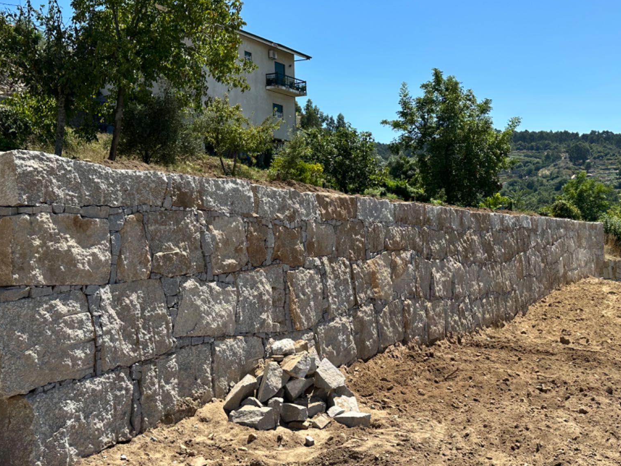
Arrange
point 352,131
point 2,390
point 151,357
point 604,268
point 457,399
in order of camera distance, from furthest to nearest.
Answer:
1. point 352,131
2. point 604,268
3. point 457,399
4. point 151,357
5. point 2,390

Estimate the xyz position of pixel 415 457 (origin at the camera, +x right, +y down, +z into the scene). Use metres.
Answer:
(0.74, 1.59, 4.29)

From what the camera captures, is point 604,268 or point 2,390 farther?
point 604,268

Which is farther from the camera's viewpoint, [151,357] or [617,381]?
[617,381]

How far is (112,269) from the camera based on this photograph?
13.4 ft

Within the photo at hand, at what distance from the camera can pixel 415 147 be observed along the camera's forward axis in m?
20.3

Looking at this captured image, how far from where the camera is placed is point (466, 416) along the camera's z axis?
5.45 metres

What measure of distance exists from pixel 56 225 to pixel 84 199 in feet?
0.91

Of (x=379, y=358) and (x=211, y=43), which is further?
(x=211, y=43)

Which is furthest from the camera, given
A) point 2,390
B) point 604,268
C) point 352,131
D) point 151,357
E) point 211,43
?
point 352,131

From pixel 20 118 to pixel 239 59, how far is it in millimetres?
4746

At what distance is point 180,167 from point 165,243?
11.1m

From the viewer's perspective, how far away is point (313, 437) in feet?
15.1

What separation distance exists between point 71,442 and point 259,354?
1927mm

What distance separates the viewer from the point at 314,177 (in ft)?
64.4

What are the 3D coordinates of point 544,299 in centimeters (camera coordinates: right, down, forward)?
(495, 140, 1268)

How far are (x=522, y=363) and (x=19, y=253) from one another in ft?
20.3

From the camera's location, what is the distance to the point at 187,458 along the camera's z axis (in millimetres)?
3986

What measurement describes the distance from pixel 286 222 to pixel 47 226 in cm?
256

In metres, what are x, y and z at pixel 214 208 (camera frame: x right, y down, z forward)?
(-0.78, -0.20, 5.02)

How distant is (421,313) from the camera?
8029mm

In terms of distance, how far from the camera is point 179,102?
1290 centimetres

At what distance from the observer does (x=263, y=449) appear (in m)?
4.31
